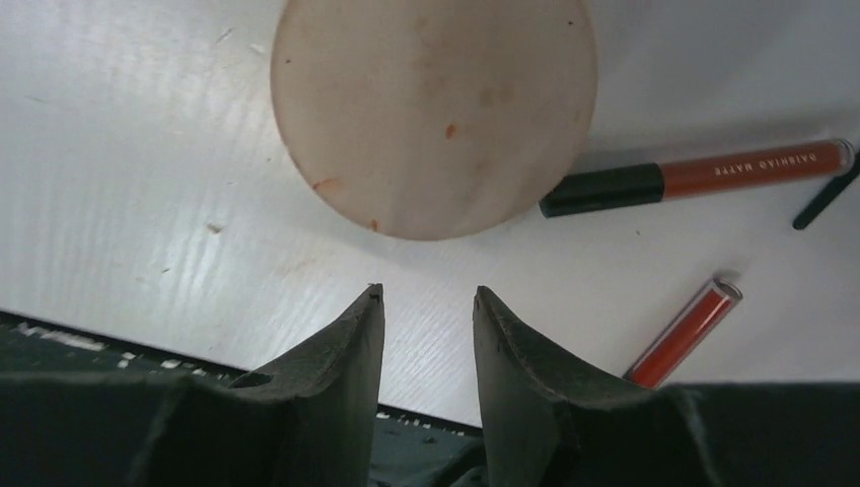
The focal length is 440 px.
Prompt: For someone facing the lens head-on, which arm, right or left, could reach the black cap at <625, 187> without crossing their body?
1. left
2. right
Response: 1

Prompt: If the camera fired its flash, would the tan disc catch more of that light than the red tube?
1. yes
2. no
Response: 1

Prompt: Suppose I mirror this picture across its horizontal axis. Would the black cap at <625, 187> then appear on the left or right?
1. right
2. left
Response: 1

Prompt: If the red tube gets towed away from the middle of the image, which side goes first, right or left?
1. left
2. right
Response: 2

Prompt: Hauling the red tube over to the tan disc, which side of the red tube is the leading side, left or right?
1. left
2. right
Response: 1

Prompt: Should the photographer's focus distance for the red tube be set farther or nearer compared with that for the tan disc?
1. farther
2. nearer
Response: 1

